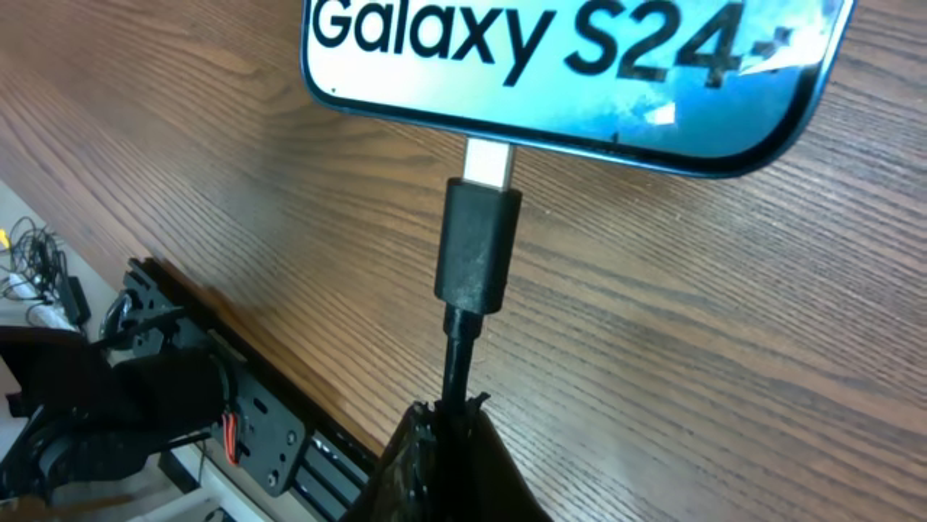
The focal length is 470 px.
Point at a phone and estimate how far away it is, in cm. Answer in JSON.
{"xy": [581, 80], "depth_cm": 5.9}
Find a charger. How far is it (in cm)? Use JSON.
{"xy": [478, 247], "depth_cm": 8.1}
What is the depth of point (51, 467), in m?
0.24
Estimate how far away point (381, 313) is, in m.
0.33
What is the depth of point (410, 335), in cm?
31.9
